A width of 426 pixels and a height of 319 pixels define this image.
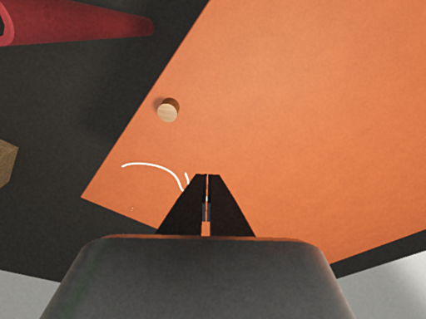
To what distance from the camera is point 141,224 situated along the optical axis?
7.470ft

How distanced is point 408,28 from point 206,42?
382mm

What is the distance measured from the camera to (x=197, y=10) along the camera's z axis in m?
1.02

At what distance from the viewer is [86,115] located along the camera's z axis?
1.38 meters

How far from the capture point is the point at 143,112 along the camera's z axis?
16.17 inches

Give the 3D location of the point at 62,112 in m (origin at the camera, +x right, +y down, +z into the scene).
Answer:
(-1.180, -0.370, 1.363)

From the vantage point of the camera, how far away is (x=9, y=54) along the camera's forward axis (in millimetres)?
1130

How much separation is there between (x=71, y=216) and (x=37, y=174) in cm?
69.4

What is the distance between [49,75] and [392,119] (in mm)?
1827

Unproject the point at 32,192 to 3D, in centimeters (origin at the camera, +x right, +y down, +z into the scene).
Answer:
(-196.0, 35.6, 187.9)

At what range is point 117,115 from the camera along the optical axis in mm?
1385

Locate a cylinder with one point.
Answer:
[168, 110]

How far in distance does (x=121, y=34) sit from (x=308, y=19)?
702mm

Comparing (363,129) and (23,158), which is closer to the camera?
(363,129)

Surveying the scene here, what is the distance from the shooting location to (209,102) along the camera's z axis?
0.40 meters

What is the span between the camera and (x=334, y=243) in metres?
0.80

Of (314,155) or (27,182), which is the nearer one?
(314,155)

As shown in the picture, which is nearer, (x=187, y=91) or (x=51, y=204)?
(x=187, y=91)
